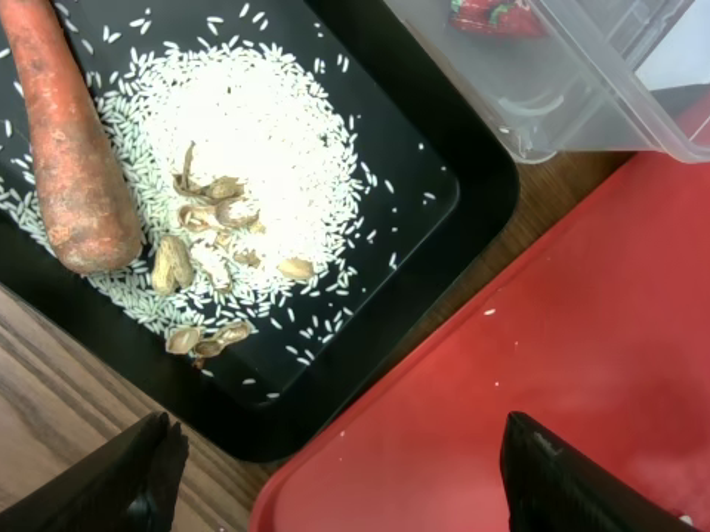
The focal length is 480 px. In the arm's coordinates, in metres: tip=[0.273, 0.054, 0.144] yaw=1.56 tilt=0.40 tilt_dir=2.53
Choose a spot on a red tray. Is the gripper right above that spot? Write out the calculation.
Red tray: at (642, 340)
Where the gripper would land: (269, 296)
Error right in the image ≈ 0.234 m
Error up in the image ≈ -0.038 m
Image right, in the arm's axes = (cos(yaw), sin(yaw)) = (cos(1.56), sin(1.56)) = (0.011, 1.000)
Image up, in the arm's axes = (-sin(yaw), cos(yaw)) = (-1.000, 0.011)
Move = error right · image right + error up · image up = 0.234 · (0.011, 1.000) + (-0.038) · (-1.000, 0.011) = (0.041, 0.234) m
Target = tip + move = (0.273, 0.054) + (0.041, 0.234) = (0.314, 0.288) m
Distance to move = √(0.041² + 0.234²) = 0.238 m
Lined up (within 0.02 m)? 0.238 ≥ 0.02, so no
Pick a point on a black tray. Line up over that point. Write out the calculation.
Black tray: at (258, 429)
Where the gripper would land: (269, 296)
Error right in the image ≈ -0.007 m
Error up in the image ≈ -0.065 m
Image right, in the arm's axes = (cos(yaw), sin(yaw)) = (cos(1.56), sin(1.56)) = (0.011, 1.000)
Image up, in the arm's axes = (-sin(yaw), cos(yaw)) = (-1.000, 0.011)
Move = error right · image right + error up · image up = -0.007 · (0.011, 1.000) + (-0.065) · (-1.000, 0.011) = (0.065, -0.008) m
Target = tip + move = (0.273, 0.054) + (0.065, -0.008) = (0.338, 0.046) m
Distance to move = √(0.065² + (-0.008)²) = 0.065 m
Already lined up (within 0.02 m)? 0.065 ≥ 0.02, so no
